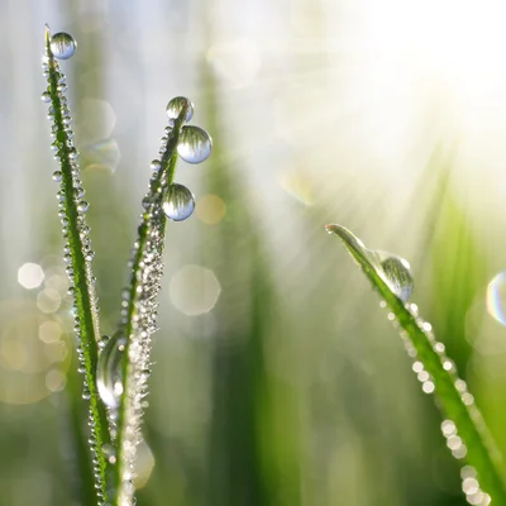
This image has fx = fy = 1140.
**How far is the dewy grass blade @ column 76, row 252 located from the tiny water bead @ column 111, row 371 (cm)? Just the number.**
0.6

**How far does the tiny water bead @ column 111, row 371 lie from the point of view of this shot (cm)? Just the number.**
5.3

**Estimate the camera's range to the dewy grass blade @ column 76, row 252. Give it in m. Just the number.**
0.055

